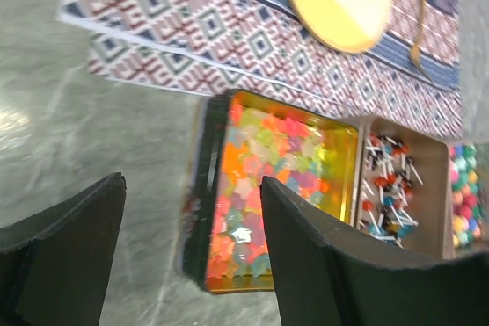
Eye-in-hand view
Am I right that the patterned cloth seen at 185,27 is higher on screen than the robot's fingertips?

yes

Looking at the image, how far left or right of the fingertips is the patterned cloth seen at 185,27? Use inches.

0.7 inches left

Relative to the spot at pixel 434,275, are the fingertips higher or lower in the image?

higher

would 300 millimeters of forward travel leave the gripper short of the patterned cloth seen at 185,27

no

